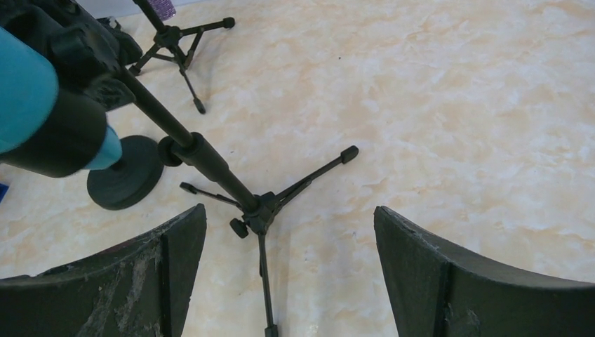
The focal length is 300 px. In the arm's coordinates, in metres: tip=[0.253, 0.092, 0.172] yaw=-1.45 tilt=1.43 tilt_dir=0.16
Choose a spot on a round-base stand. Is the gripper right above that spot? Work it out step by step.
Round-base stand: at (121, 184)
Spot straight below the gripper: (336, 281)
Error right in the picture ≈ -0.265 m
Error up in the picture ≈ 0.128 m
Picture right, in the arm's axes = (cos(yaw), sin(yaw)) = (cos(-1.45), sin(-1.45)) = (0.121, -0.993)
Picture up, in the arm's axes = (-sin(yaw), cos(yaw)) = (0.993, 0.121)
Move = error right · picture right + error up · picture up = -0.265 · (0.121, -0.993) + 0.128 · (0.993, 0.121) = (0.095, 0.279) m
Target = tip + move = (0.253, 0.092) + (0.095, 0.279) = (0.348, 0.371) m
Length of the move = √(0.095² + 0.279²) = 0.295 m
Lined up (within 0.02 m)? 0.295 ≥ 0.02, so no
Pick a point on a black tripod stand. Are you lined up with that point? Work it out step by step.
Black tripod stand: at (170, 34)
Spot straight below the gripper: (336, 281)
Error right in the picture ≈ -0.204 m
Error up in the picture ≈ 0.333 m
Picture right, in the arm's axes = (cos(yaw), sin(yaw)) = (cos(-1.45), sin(-1.45)) = (0.121, -0.993)
Picture up, in the arm's axes = (-sin(yaw), cos(yaw)) = (0.993, 0.121)
Move = error right · picture right + error up · picture up = -0.204 · (0.121, -0.993) + 0.333 · (0.993, 0.121) = (0.306, 0.243) m
Target = tip + move = (0.253, 0.092) + (0.306, 0.243) = (0.559, 0.335) m
Length of the move = √(0.306² + 0.243²) = 0.391 m
Lined up (within 0.02 m)? 0.391 ≥ 0.02, so no
